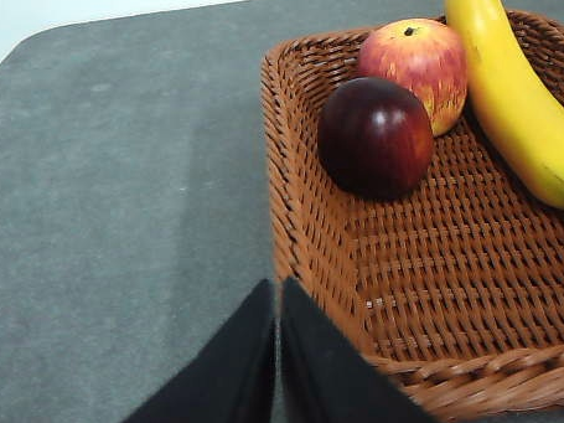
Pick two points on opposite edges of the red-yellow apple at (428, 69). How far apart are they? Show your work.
Physical span ≈ 6.9 cm
Opposite edges: (380, 28), (465, 100)
Apparent span = √((465 - 380)² + (100 - 28)²) = 111 px
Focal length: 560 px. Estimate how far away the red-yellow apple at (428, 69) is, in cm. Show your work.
Distance = focal length · physical span / apparent span = 560 · 6.9 / 111 = 34.8 cm
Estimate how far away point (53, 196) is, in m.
0.377
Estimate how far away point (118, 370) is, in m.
0.254
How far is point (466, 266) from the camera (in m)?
0.274
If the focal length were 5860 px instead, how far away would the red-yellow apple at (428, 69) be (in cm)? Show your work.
Distance = focal length · physical span / apparent span = 5860 · 6.9 / 111 = 364.3 cm
